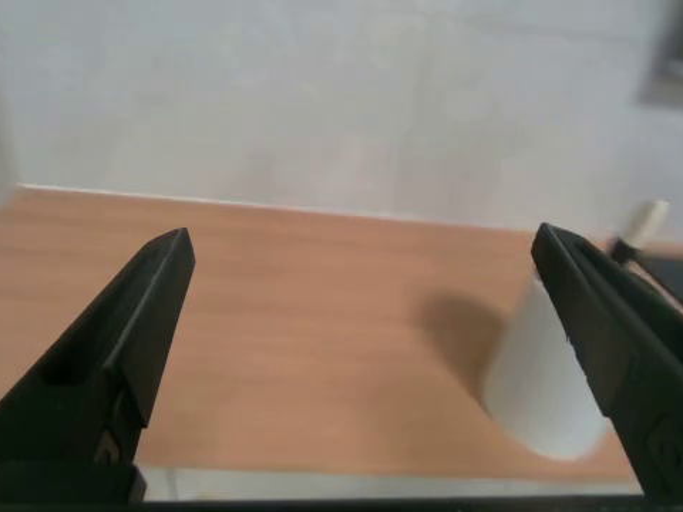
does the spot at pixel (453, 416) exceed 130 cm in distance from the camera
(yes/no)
no

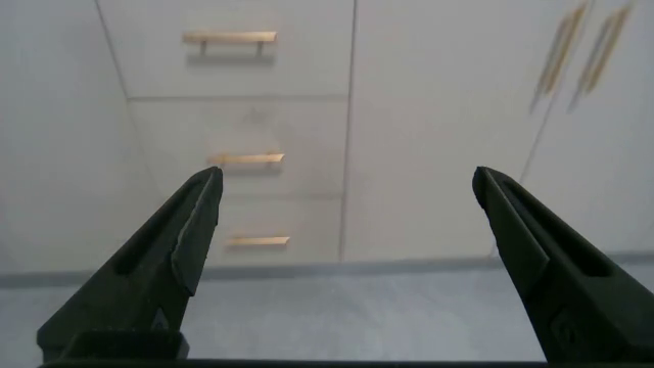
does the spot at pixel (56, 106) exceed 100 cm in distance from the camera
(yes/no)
no

